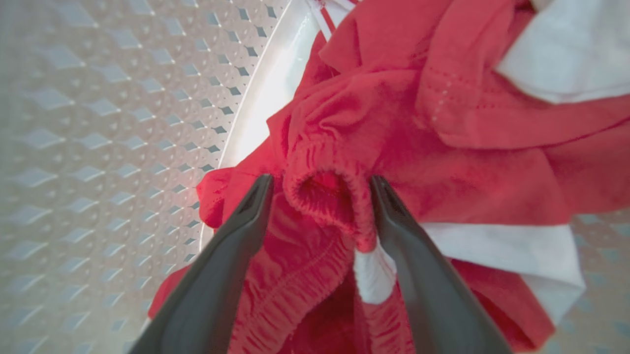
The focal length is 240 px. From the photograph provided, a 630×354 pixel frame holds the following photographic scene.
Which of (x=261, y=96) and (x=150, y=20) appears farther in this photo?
(x=261, y=96)

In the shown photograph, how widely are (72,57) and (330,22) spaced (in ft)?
0.41

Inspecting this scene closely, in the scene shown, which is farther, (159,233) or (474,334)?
(159,233)

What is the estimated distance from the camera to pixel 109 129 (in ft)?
0.27

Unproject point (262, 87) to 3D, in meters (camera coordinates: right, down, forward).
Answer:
(-0.033, -0.051, 0.151)

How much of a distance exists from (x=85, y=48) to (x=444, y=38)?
0.11m

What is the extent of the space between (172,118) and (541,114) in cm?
14.5

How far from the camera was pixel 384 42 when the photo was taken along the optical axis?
95mm

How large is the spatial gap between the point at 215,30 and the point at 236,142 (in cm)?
6.7

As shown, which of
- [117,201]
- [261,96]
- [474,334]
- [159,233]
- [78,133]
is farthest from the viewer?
[261,96]

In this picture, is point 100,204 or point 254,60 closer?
point 100,204

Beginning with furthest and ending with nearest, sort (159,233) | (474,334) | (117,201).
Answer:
(159,233)
(117,201)
(474,334)

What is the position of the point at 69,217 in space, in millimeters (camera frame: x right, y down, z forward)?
(-84, 17, 79)

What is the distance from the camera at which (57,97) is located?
0.07 meters

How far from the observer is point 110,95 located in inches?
3.06

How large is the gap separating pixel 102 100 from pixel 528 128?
146 mm

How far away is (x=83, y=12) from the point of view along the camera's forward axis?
6.2cm

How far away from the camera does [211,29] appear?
0.332 feet

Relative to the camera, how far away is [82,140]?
7.5cm

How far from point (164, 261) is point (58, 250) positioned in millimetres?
52

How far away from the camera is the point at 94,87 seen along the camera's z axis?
0.238 feet

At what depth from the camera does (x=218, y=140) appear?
0.14 m

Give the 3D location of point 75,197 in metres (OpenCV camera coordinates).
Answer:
(-0.082, 0.010, 0.079)
